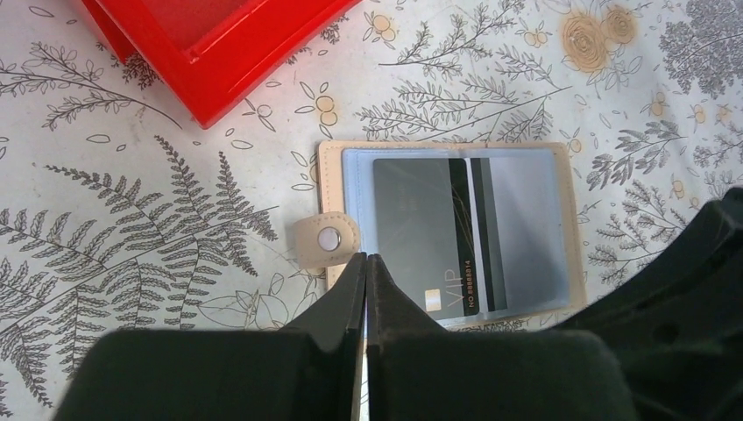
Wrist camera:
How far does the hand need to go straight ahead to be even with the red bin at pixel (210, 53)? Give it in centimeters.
5.5 cm
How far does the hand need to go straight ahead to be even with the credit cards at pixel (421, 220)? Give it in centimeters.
4.6 cm
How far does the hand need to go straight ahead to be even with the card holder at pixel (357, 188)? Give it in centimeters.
5.4 cm
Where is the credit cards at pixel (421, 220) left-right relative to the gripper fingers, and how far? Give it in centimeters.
2.8 cm right
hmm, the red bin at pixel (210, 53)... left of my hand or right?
left
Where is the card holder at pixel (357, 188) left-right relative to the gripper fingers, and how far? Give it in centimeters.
0.6 cm left
